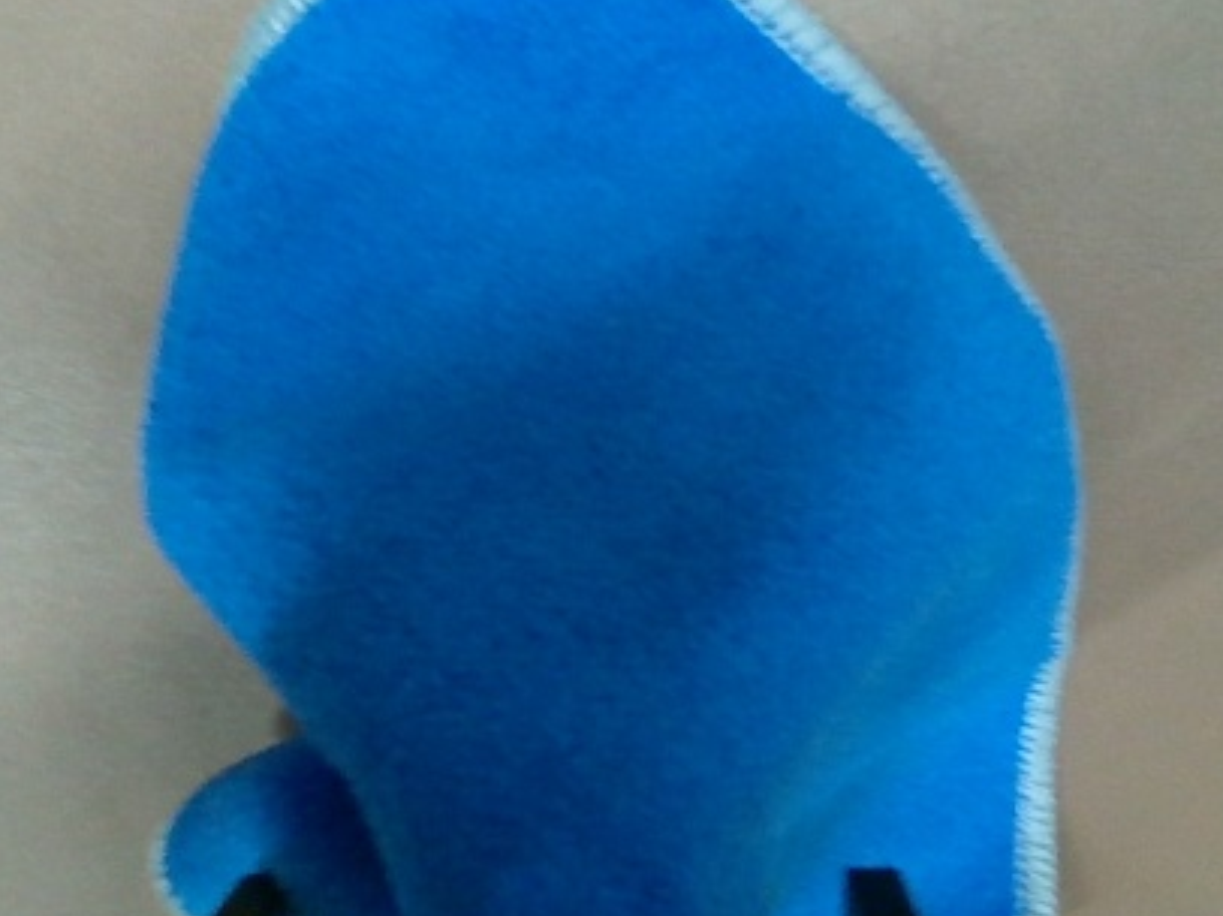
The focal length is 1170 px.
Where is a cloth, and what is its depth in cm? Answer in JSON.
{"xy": [606, 453], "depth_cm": 15.7}
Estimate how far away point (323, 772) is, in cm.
15.2
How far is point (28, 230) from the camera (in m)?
0.17
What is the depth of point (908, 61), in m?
0.16
